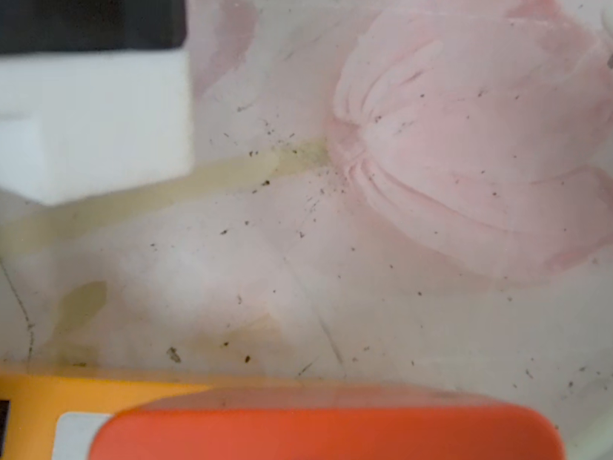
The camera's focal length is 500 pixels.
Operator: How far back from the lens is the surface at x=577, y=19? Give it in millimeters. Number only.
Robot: 180
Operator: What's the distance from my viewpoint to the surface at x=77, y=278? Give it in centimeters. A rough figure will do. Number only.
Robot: 17
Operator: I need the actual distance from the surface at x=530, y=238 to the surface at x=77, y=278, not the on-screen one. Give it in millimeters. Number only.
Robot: 149
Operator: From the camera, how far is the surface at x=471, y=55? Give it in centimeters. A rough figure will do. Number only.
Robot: 18
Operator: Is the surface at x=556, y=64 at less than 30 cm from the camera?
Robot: Yes
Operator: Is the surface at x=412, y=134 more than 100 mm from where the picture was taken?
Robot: Yes
